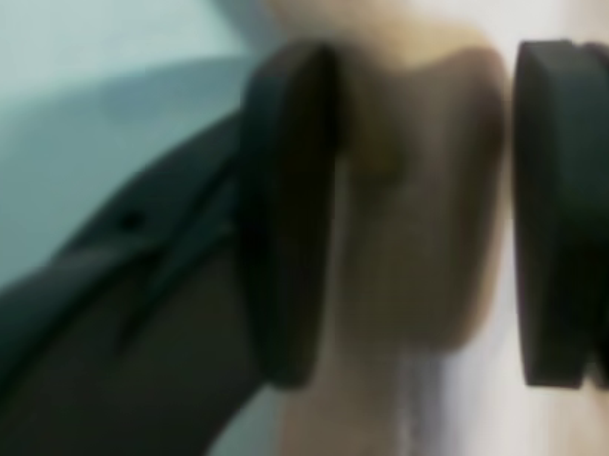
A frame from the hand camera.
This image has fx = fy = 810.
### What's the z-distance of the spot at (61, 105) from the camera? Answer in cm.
Approx. 13.1 centimeters

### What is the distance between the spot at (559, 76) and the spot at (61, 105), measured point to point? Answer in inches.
Approx. 3.1 inches

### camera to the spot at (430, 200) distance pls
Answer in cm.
Approx. 11.0 centimeters

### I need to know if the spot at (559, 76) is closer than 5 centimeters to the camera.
No

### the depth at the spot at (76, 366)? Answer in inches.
Approx. 2.9 inches

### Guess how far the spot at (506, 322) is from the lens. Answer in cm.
Approx. 11.6 centimeters

